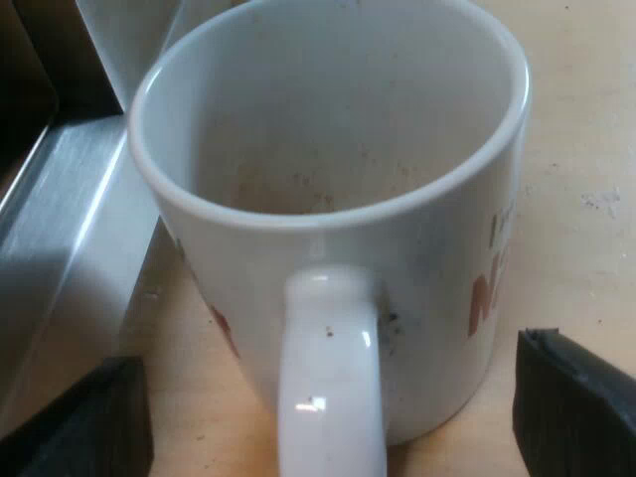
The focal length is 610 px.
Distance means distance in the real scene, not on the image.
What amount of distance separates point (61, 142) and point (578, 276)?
171 mm

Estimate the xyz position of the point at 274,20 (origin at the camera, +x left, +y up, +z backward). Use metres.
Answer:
(0.013, 0.057, -0.152)

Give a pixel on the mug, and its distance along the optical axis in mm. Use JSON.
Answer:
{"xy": [339, 149], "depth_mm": 179}

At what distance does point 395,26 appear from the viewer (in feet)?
0.499

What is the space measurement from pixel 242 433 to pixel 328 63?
0.356 ft

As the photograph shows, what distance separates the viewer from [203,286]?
0.139 m

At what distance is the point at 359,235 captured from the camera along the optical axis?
106 mm

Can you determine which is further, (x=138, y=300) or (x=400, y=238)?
(x=138, y=300)

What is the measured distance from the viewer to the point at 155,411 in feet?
0.618

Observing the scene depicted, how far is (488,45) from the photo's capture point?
0.134 m

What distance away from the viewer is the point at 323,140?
6.93 inches

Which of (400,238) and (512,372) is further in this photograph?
(512,372)

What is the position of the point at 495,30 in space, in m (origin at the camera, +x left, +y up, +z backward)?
(-0.036, 0.048, -0.133)

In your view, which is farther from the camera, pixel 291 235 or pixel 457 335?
pixel 457 335

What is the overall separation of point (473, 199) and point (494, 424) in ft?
0.287

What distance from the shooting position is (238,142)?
6.32 inches

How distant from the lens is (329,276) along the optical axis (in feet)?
0.357

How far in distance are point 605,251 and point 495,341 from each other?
0.052m
